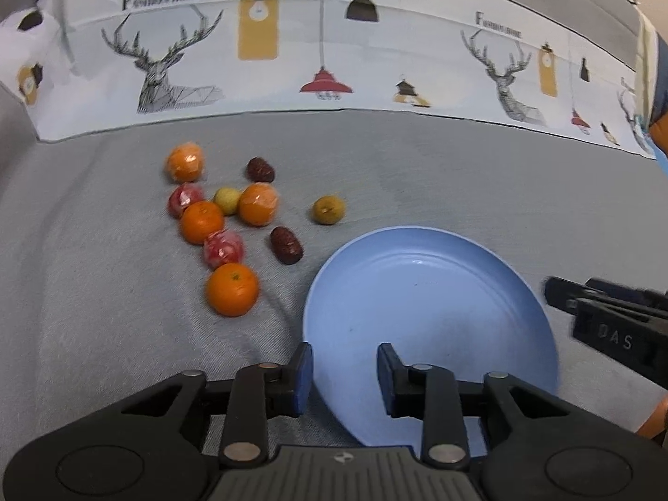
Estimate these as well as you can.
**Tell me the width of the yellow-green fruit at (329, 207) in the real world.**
Approximately 0.029 m.

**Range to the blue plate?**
Approximately 0.283 m.

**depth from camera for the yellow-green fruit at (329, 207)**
Approximately 0.307 m.

